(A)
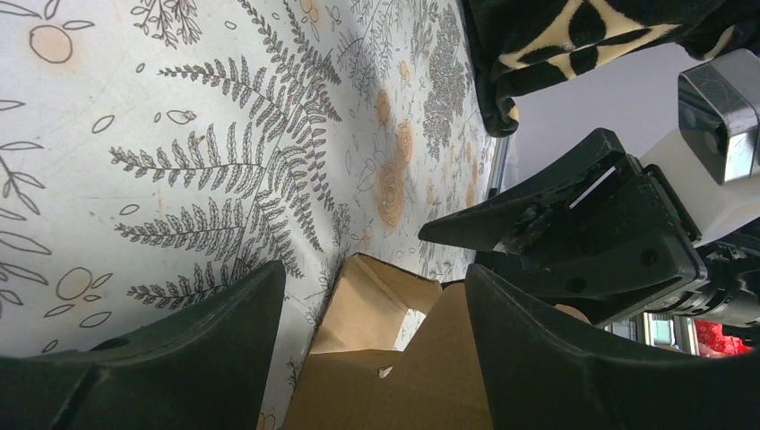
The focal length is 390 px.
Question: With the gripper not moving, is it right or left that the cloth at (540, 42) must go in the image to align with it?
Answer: Left

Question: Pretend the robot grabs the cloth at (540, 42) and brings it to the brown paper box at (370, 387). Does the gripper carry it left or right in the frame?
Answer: Left

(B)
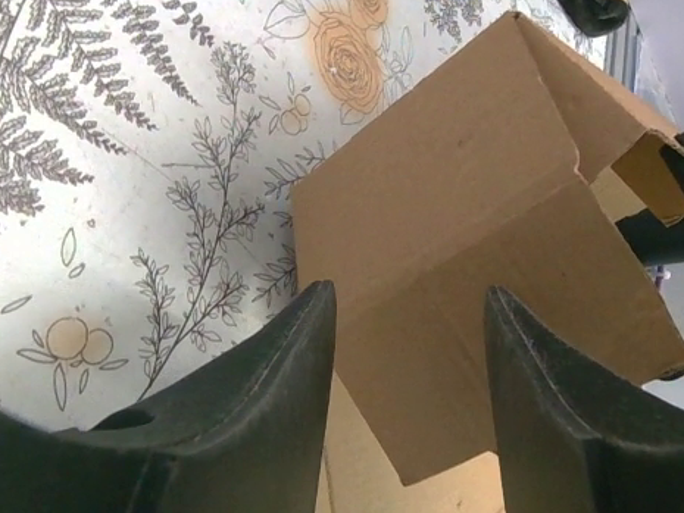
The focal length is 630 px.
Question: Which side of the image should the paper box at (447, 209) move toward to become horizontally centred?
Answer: Left

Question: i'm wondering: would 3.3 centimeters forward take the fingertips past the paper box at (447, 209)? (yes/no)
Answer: Yes

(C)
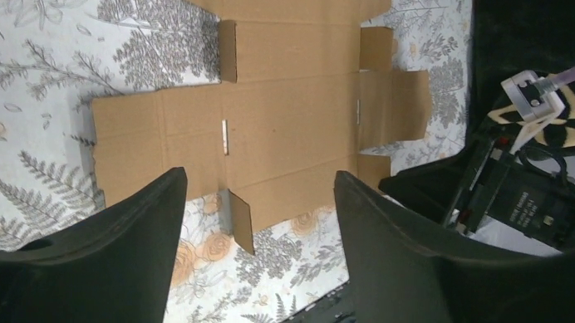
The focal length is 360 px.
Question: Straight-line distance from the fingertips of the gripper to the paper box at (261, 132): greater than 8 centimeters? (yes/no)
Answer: Yes

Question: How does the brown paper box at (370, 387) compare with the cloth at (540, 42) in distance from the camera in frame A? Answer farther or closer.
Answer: Closer

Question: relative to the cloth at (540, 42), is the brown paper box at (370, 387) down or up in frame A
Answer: Down

